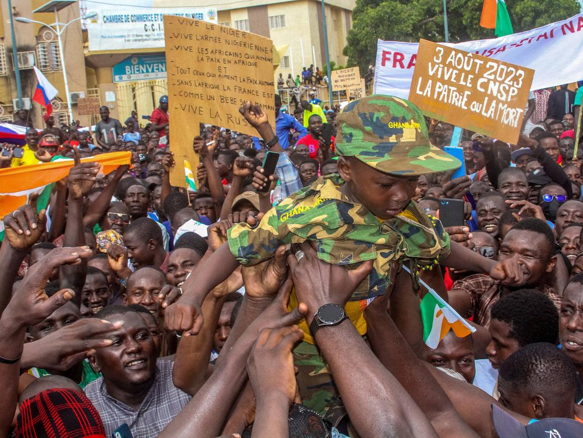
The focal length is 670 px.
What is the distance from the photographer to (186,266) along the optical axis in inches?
194

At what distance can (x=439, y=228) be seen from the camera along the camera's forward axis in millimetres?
2954

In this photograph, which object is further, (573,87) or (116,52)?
(116,52)

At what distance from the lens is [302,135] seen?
12429mm

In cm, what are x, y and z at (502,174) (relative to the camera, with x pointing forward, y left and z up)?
(667, -211, 44)

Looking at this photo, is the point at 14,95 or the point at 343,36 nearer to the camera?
the point at 14,95

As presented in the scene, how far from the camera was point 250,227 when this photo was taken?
2807 millimetres

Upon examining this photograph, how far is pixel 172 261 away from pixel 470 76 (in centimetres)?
359

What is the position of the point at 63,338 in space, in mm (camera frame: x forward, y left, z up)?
(2699, 920, -481)

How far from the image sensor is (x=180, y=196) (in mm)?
7308

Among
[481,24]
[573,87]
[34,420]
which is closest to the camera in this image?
[34,420]

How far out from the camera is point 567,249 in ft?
17.2

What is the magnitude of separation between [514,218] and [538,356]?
2.46m

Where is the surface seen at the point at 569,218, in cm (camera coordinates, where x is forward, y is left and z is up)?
(583, -243, 1)

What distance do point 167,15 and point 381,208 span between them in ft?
14.9

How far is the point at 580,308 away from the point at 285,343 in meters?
1.70

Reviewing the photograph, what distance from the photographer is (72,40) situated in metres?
37.4

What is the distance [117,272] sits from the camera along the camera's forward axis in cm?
531

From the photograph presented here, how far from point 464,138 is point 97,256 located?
7091 millimetres

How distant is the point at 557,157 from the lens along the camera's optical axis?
28.6ft

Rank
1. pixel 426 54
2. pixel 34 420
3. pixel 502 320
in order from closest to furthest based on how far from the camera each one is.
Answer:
pixel 34 420 → pixel 502 320 → pixel 426 54

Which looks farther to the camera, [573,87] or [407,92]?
[573,87]

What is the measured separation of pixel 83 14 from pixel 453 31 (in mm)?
22907
